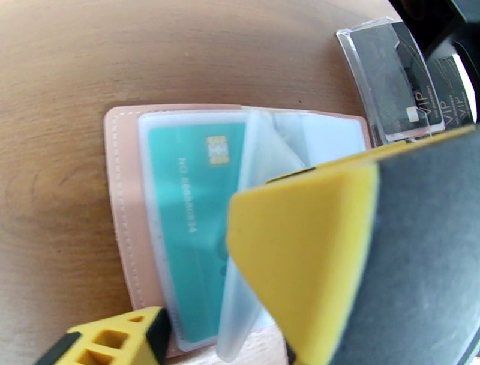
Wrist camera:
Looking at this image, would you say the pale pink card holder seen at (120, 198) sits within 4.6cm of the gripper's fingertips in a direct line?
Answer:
no
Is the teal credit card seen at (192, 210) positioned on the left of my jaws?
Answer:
yes
